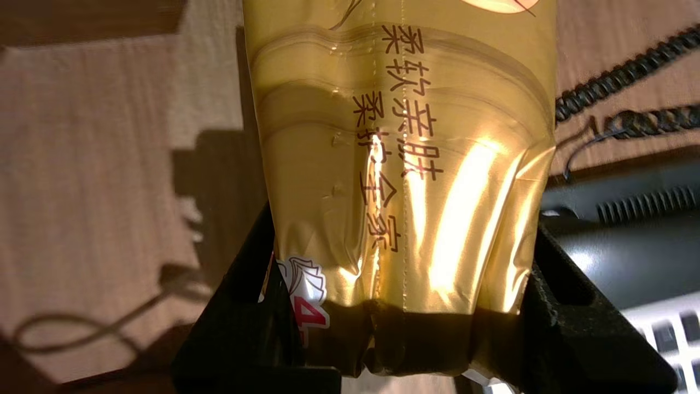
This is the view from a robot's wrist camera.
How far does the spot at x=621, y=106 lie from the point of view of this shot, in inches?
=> 8.7
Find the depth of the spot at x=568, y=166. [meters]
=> 0.211
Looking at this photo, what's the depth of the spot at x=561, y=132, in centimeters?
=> 21.7
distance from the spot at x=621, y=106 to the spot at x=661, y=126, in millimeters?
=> 27
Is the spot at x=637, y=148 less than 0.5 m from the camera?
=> yes
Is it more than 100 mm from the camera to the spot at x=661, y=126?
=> yes
